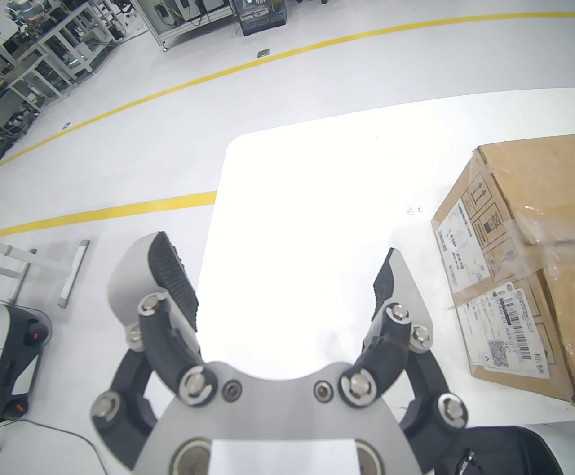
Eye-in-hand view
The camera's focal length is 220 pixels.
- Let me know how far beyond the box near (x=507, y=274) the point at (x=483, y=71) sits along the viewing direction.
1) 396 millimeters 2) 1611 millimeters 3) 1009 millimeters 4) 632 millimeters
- 3
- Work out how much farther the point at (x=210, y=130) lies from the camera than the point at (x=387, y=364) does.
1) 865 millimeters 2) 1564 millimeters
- 2
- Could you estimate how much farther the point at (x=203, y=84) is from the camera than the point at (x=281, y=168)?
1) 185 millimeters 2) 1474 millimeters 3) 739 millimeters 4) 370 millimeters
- 2
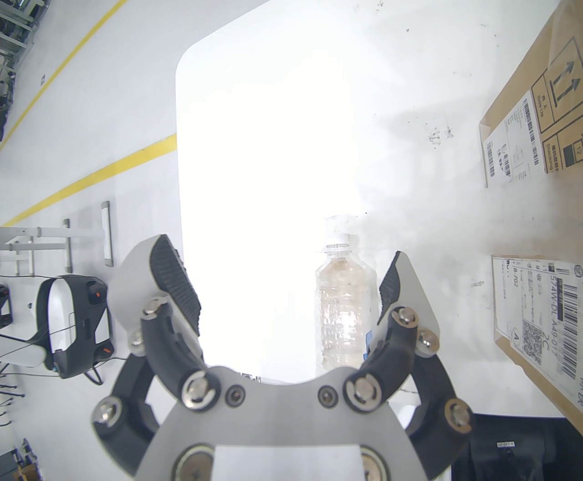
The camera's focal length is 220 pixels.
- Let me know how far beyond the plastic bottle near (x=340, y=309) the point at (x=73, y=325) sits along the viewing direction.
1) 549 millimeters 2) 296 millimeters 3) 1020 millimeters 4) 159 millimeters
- 3
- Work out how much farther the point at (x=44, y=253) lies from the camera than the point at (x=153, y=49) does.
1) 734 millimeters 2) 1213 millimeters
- 1
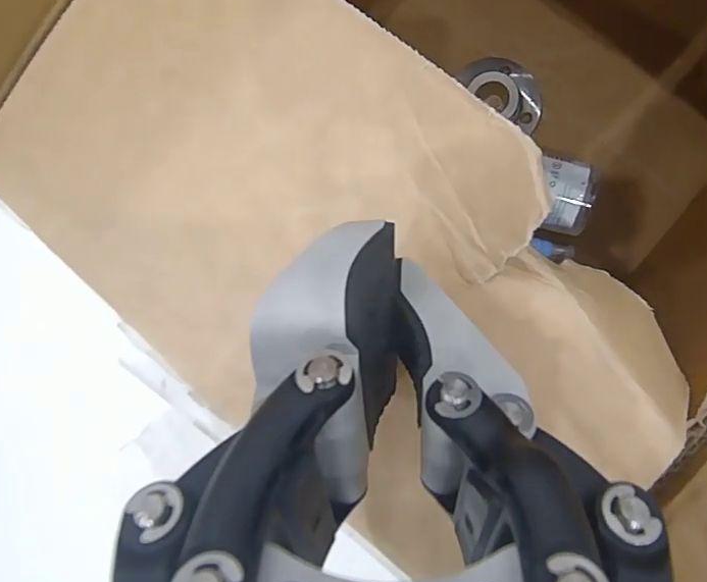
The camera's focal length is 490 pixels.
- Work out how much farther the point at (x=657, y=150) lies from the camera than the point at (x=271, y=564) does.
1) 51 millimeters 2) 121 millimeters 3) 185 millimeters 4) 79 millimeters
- 3
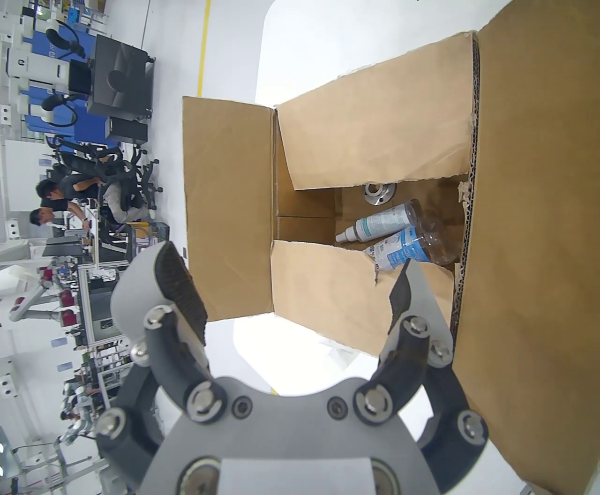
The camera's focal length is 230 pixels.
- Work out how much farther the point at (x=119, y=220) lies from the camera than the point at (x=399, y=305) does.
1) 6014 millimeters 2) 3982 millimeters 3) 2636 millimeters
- 3
